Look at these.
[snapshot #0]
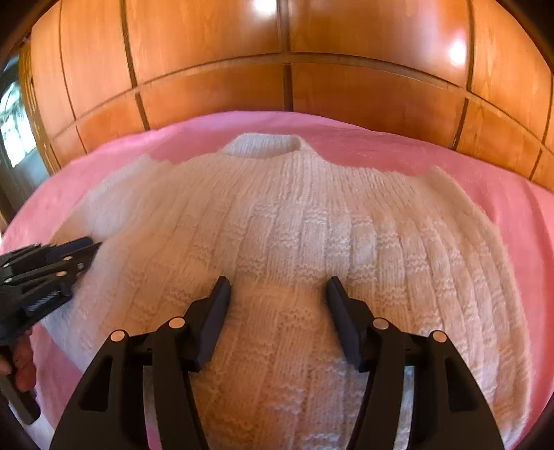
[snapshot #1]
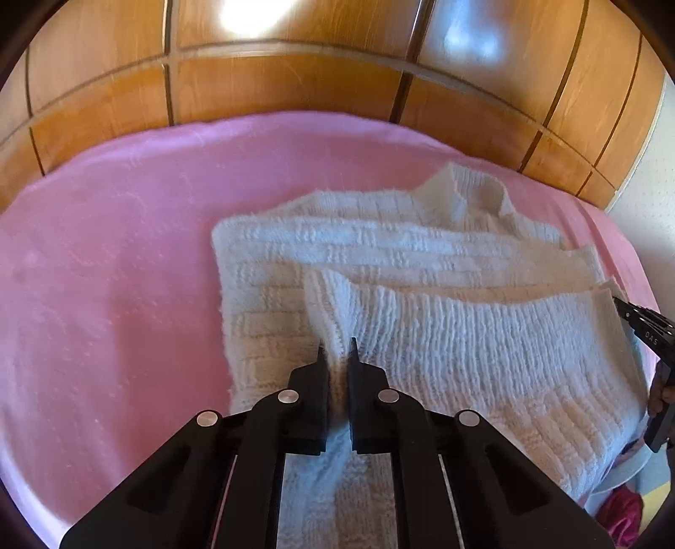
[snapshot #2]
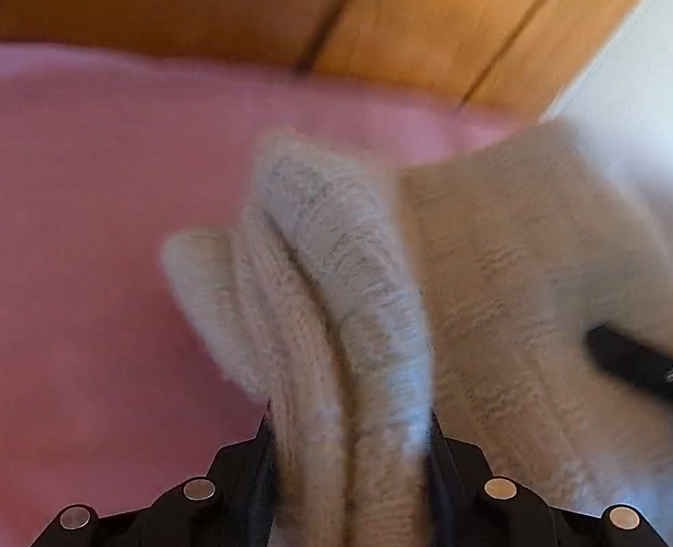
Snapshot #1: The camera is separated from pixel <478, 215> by 237 mm.
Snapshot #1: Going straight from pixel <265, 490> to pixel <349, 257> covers 143 mm.
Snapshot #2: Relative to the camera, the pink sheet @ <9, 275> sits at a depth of 171 mm.
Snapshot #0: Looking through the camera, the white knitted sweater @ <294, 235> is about 124 mm away.
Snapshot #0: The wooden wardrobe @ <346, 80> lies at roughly 298 mm from the camera.
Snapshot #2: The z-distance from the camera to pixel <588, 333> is 142 mm.
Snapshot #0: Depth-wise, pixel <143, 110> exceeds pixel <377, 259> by 303 mm.
